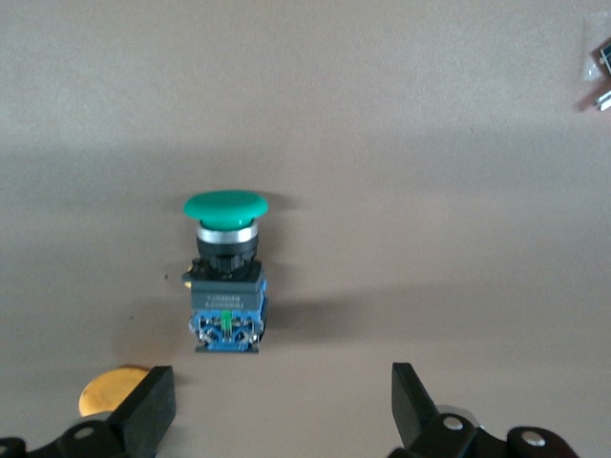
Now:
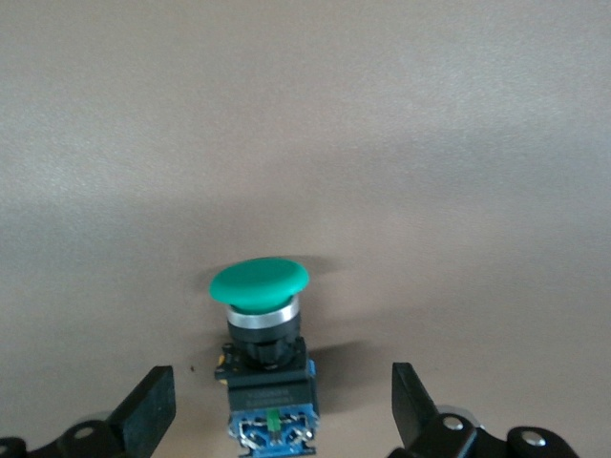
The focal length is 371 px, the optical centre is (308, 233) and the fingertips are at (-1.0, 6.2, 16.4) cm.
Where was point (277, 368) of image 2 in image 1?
[232, 278]
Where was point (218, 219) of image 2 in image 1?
[199, 153]
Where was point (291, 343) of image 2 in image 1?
[247, 261]
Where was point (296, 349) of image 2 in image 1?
[252, 268]
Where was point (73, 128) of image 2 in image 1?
[79, 54]
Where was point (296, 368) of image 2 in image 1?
[249, 281]
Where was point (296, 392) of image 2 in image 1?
[246, 300]
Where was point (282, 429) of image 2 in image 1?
[232, 330]
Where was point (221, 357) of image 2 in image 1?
[189, 267]
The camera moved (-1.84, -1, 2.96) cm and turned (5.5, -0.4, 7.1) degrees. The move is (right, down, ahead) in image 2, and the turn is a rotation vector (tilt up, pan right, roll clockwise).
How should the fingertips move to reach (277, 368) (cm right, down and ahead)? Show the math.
Match in image 1: (232, 278)
Lens distortion: small
With the camera's turn undone = (232, 278) rotated by (-5.5, 0.4, -7.1) degrees = (242, 324)
Shift in y = 324 - 368 = -44 px
Pixels from centre = 324 - 233 = 91 px
Depth = (focal length · move down - pixels from centre · move ahead) / shift = (371 · (-1) - 91 · 2.96) / (-44) = (-371 - 269.36) / (-44) = -640.36 / (-44) = 14.6 cm
Right of the camera = (x - centre x) · depth / focal length = (277 - 308) · 14.6 / 371 = -1.2 cm
Down from the camera = (y - centre y) · depth / focal length = (368 - 233) · 14.6 / 371 = 5.3 cm
From the fingertips = (right, down, depth) - fingertips = (-1.2, 5.3, 14.6) - (-1.0, 6.2, 16.4) = (-0.2, -0.9, -1.8) cm
Between the fingers? maybe
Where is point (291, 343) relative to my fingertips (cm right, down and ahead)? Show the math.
Match in image 1: (247, 261)
Lens distortion: small
With the camera's turn undone = (247, 261) rotated by (-5.5, 0.4, -7.1) degrees = (255, 304)
Shift in y = 304 - 343 = -39 px
Pixels from centre = 304 - 233 = 71 px
Depth = (focal length · move down - pixels from centre · move ahead) / shift = (371 · (-1) - 71 · 2.96) / (-39) = (-371 - 210.16) / (-39) = -581.16 / (-39) = 14.9 cm
Right of the camera = (x - centre x) · depth / focal length = (291 - 308) · 14.9 / 371 = -0.7 cm
Down from the camera = (y - centre y) · depth / focal length = (343 - 233) · 14.9 / 371 = 4.4 cm
From the fingertips = (right, down, depth) - fingertips = (-0.7, 4.4, 14.9) - (-1.0, 6.2, 16.4) = (0.3, -1.8, -1.5) cm
Between the fingers? no
